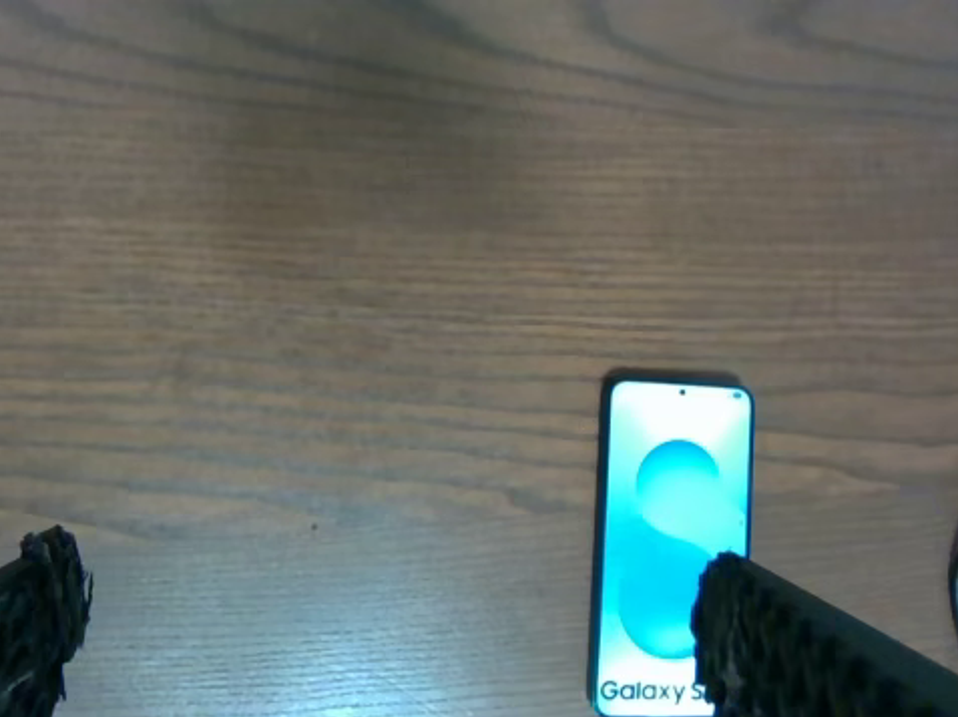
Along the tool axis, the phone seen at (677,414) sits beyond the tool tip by 19.6 centimeters.
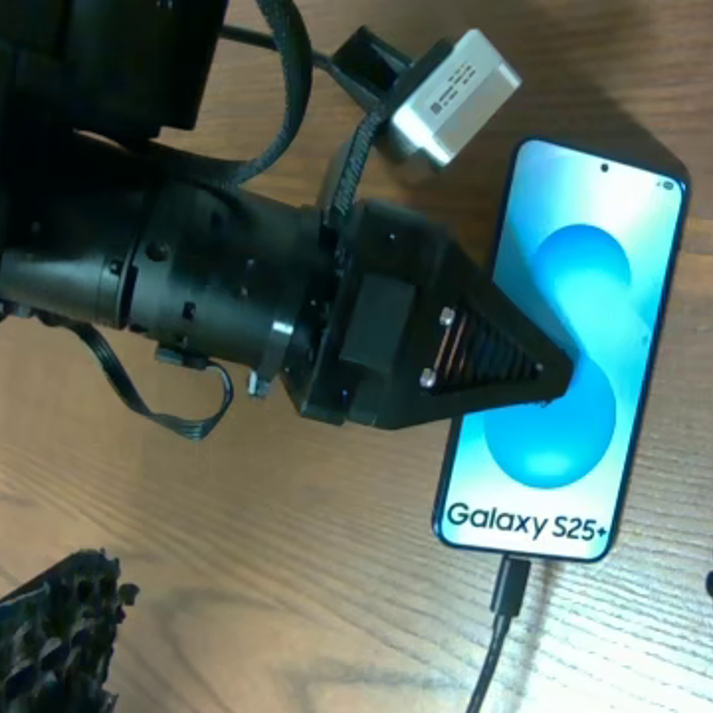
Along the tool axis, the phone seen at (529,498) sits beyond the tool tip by 13.4 centimeters.
